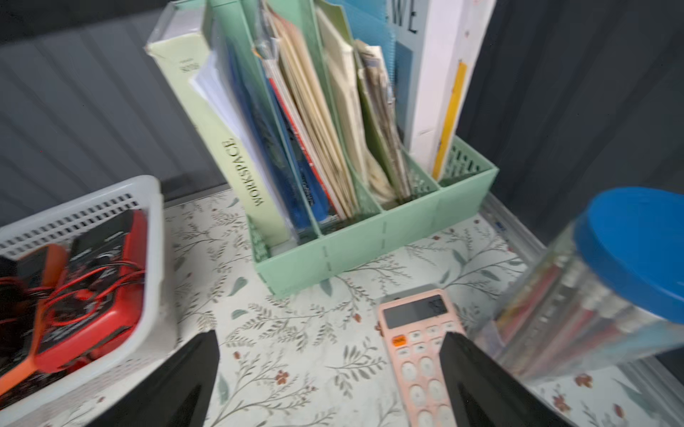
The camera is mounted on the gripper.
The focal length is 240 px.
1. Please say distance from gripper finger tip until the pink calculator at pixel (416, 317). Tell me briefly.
approx 0.235 meters
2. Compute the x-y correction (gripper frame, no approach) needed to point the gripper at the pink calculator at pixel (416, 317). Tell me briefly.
Move the gripper 0.102 meters right and 0.153 meters down.
